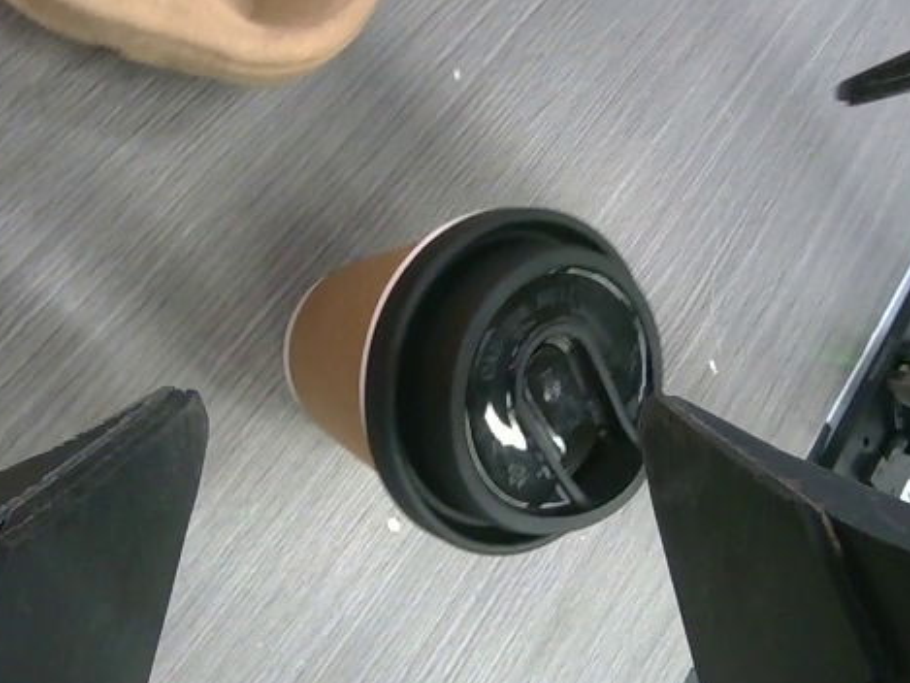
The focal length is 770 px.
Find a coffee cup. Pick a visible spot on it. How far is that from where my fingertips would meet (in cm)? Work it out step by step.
Where the fingertips would meet: at (421, 406), depth ≈ 14.9 cm
Coffee cup: at (478, 357), depth ≈ 17.5 cm
Forward = object depth - fingertip depth = 17.5 - 14.9 = 2.6 cm
Right of the fingertips ≈ 1.2 cm
Down from the fingertips ≈ -0.8 cm
Total distance = √(forward² + right² + down²) = √(2.6² + 1.2² + (-0.8)²) = 3.0 cm
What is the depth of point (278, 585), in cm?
26.3
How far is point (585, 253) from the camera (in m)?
0.193
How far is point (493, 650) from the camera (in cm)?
31.3
